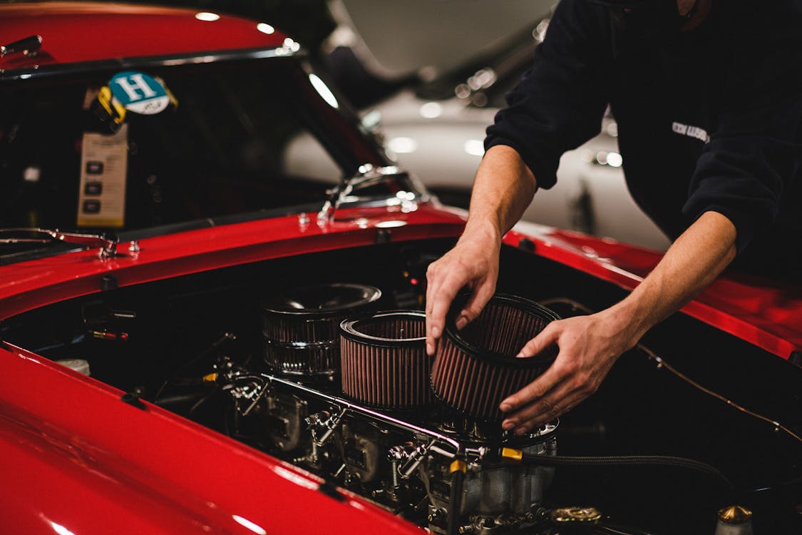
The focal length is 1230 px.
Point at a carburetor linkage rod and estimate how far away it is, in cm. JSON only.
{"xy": [366, 412], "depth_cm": 174.6}
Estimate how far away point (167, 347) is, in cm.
212.3
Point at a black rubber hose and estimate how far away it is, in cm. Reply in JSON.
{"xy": [627, 463], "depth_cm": 169.7}
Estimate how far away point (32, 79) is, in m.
2.187
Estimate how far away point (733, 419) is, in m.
1.978
